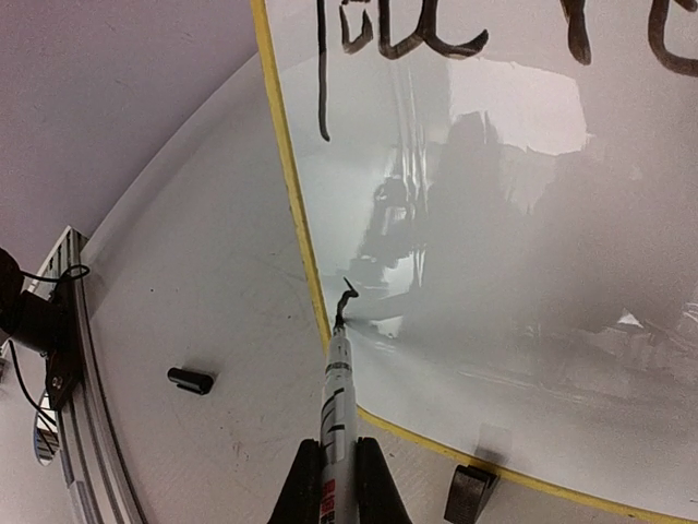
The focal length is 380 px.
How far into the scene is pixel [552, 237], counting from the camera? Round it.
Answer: 8 centimetres
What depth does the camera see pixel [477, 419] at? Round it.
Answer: 12 centimetres
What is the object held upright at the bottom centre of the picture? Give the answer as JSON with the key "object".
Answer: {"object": "marker"}
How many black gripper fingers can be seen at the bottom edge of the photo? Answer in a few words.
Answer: Two gripper fingers
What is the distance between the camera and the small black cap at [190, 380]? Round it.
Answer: 23 centimetres
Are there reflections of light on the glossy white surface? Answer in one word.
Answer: Yes
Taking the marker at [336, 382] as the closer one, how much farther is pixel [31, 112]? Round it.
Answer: 26 centimetres
